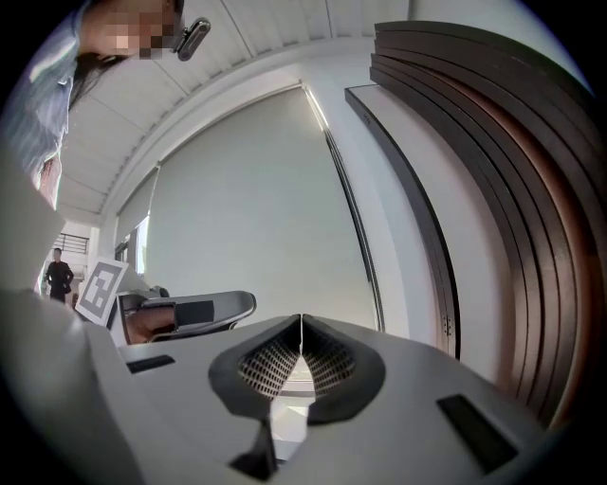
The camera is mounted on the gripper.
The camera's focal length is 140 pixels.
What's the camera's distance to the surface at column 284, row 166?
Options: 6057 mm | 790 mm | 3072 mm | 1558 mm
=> 790 mm
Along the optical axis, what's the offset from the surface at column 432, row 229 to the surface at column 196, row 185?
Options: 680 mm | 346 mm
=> 680 mm
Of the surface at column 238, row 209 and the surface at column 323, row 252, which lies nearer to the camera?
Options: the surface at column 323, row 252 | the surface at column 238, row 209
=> the surface at column 323, row 252
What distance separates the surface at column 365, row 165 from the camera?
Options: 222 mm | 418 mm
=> 418 mm
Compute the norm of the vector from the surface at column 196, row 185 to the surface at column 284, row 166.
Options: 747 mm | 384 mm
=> 747 mm
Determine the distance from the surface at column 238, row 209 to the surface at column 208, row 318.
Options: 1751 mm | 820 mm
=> 820 mm
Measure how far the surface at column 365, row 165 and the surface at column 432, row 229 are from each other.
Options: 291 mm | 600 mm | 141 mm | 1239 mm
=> 291 mm
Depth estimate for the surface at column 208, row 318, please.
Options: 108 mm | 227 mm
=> 108 mm
